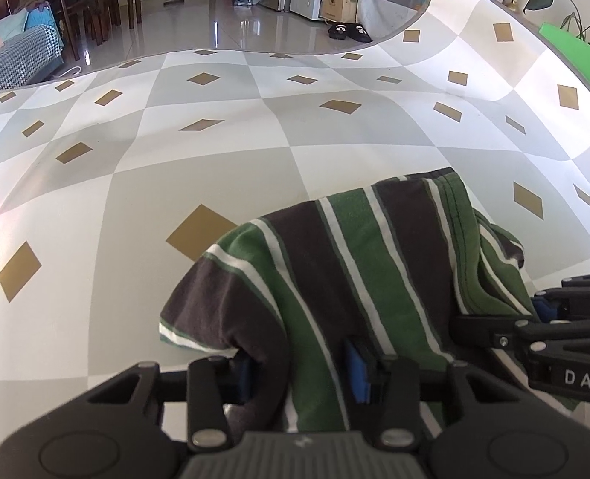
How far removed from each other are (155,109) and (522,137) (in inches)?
22.86

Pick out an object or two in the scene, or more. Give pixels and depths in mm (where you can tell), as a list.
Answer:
- folded garment (338, 266): 160 mm
- green panel (585, 70)
- checked tablecloth (125, 180): 262 mm

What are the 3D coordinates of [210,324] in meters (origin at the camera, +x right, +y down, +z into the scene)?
(-0.037, 0.037, 0.132)

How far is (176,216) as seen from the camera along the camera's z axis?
238 millimetres

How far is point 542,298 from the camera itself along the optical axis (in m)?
0.144

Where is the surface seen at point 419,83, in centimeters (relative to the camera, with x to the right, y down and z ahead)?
(24.7, -32.3, 55.6)

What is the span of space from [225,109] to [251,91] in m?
0.086

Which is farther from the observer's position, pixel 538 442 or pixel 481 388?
pixel 481 388

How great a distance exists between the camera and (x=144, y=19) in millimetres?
2397

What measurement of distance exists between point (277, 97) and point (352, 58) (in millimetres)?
362

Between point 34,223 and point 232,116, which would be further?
point 232,116

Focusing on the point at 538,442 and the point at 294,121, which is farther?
the point at 294,121

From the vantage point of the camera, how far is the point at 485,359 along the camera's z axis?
0.498ft

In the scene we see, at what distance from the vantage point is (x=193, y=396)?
0.075 m

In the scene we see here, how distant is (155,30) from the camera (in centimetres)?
201.9

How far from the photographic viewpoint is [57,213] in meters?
0.235

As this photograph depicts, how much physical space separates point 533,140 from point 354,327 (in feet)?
1.747

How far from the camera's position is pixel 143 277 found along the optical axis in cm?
20.1
